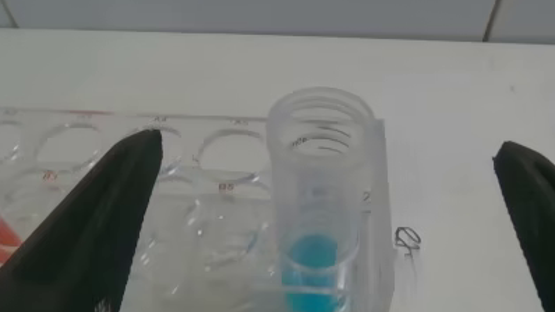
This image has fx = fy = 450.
[request] what is distance of the spot at pixel (515, 25) to the camera
[reply] Relative to the camera, the spot at pixel (515, 25) sits at a depth of 34.6 centimeters.
[request] For the spot at pixel (240, 230) and the spot at pixel (140, 45), whose distance to the camera is larger?
[reply] Comparing how far the spot at pixel (240, 230) and the spot at pixel (140, 45) are from the camera, the farther is the spot at pixel (140, 45).
[request] Determine whether the spot at pixel (350, 166) is positioned farther from the camera than the spot at pixel (485, 100). (Y/N)
[reply] N.
[request] Distance from the spot at pixel (485, 100) to the spot at pixel (350, 166)?
[reply] Straight-line distance, the spot at pixel (350, 166) to the spot at pixel (485, 100): 22.4 centimeters.
[request] how far apart the spot at pixel (240, 230) and the spot at pixel (515, 25)
[reply] Going straight from the spot at pixel (240, 230) to the spot at pixel (515, 25) covers 26.9 centimeters.
[request] Guess how far the spot at pixel (492, 68) is from the lens.
[reply] The estimated depth of the spot at pixel (492, 68) from the camera is 33.6 centimeters.
[request] The spot at pixel (368, 88) closer than 13 centimeters to the lens? (Y/N)
[reply] N.
